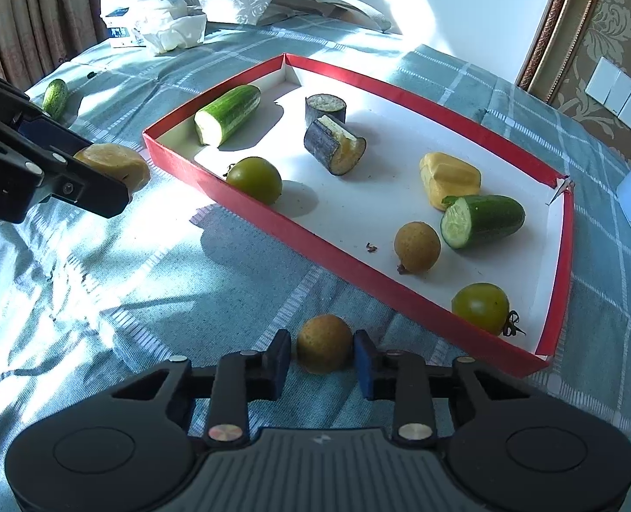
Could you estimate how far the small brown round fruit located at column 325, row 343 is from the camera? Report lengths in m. 0.149 m
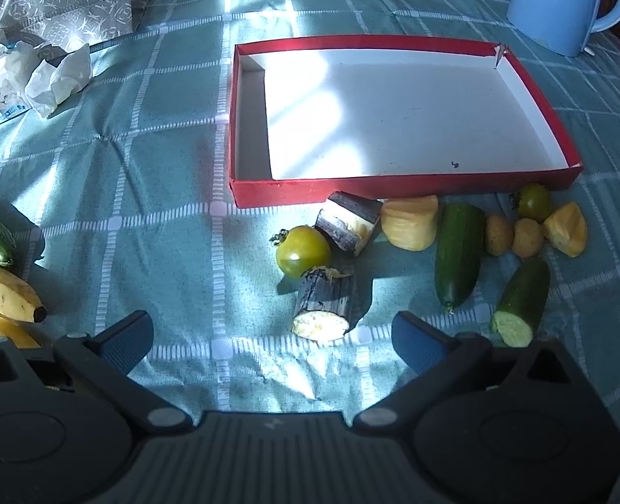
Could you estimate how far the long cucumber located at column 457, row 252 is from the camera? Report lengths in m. 0.228 m
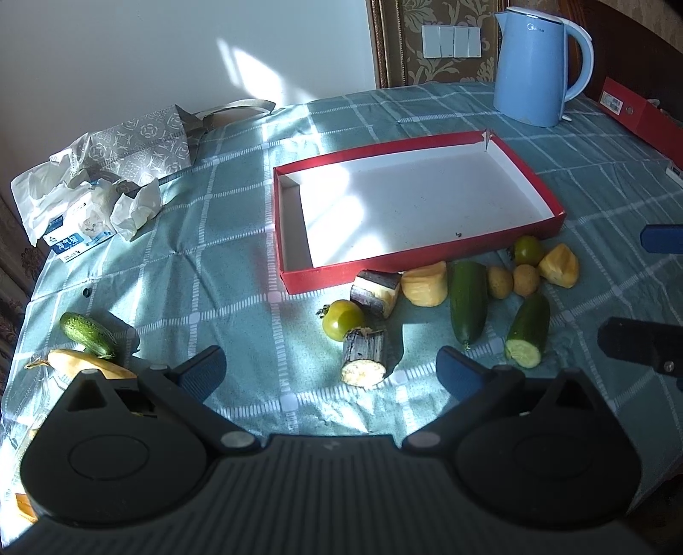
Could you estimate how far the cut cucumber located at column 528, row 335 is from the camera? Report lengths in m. 0.209 m
